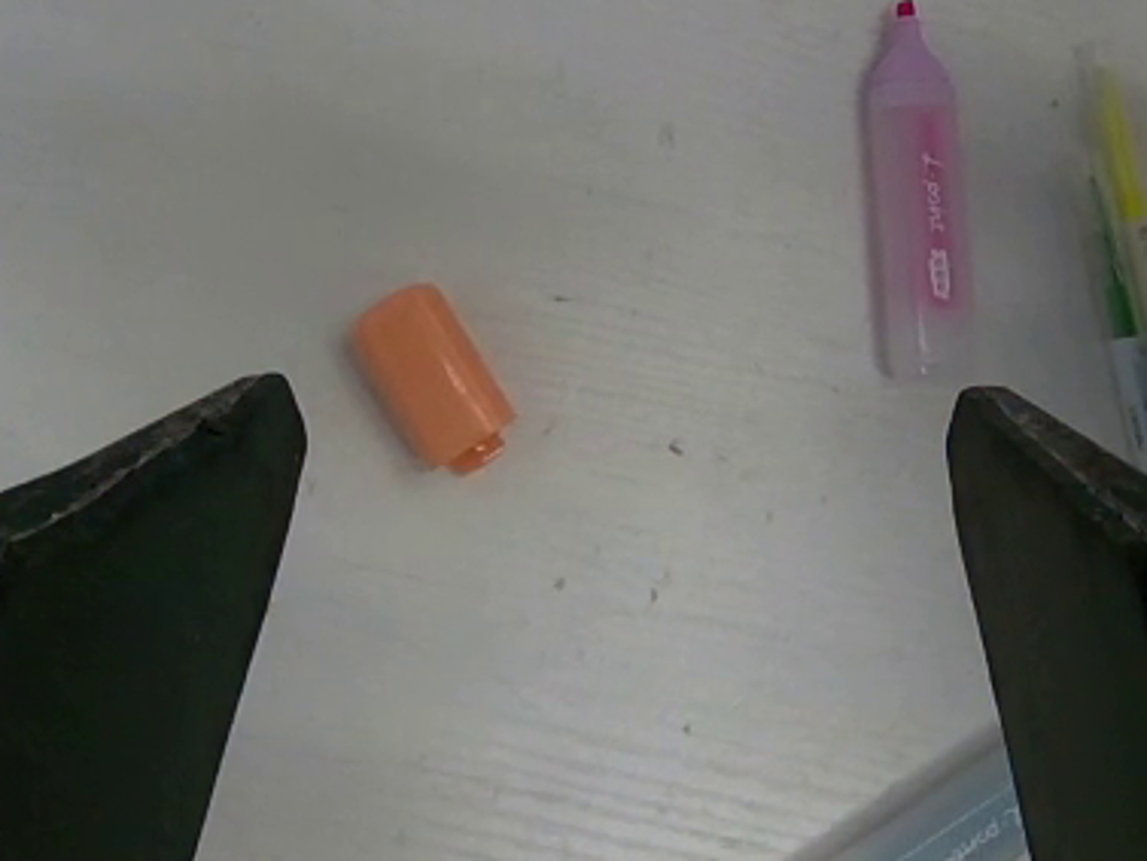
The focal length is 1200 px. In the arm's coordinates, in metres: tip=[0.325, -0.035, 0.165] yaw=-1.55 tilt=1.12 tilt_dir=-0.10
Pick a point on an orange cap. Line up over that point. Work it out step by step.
Orange cap: at (445, 400)
Spot straight below the gripper: (501, 476)
Gap right in the image: about -0.015 m
Gap up in the image: about 0.016 m
Image right, in the arm's axes = (cos(yaw), sin(yaw)) = (cos(-1.55), sin(-1.55)) = (0.021, -1.000)
Image up, in the arm's axes = (-sin(yaw), cos(yaw)) = (1.000, 0.021)
Move = gap right * image right + gap up * image up = -0.015 * (0.021, -1.000) + 0.016 * (1.000, 0.021) = (0.016, 0.015) m
New position = tip + move = (0.325, -0.035) + (0.016, 0.015) = (0.341, -0.020) m
Length of the move = sqrt(0.016^2 + 0.015^2) = 0.022 m
Lined up to begin with (within 0.02 m)? 0.022 >= 0.02, so no
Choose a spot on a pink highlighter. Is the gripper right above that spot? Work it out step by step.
Pink highlighter: at (917, 202)
Spot straight below the gripper: (501, 476)
Gap right in the image: about 0.103 m
Gap up in the image: about 0.071 m
Image right, in the arm's axes = (cos(yaw), sin(yaw)) = (cos(-1.55), sin(-1.55)) = (0.021, -1.000)
Image up, in the arm's axes = (-sin(yaw), cos(yaw)) = (1.000, 0.021)
Move = gap right * image right + gap up * image up = 0.103 * (0.021, -1.000) + 0.071 * (1.000, 0.021) = (0.073, -0.102) m
New position = tip + move = (0.325, -0.035) + (0.073, -0.102) = (0.398, -0.137) m
Length of the move = sqrt(0.073^2 + (-0.102)^2) = 0.125 m
Lined up (within 0.02 m)? 0.125 >= 0.02, so no
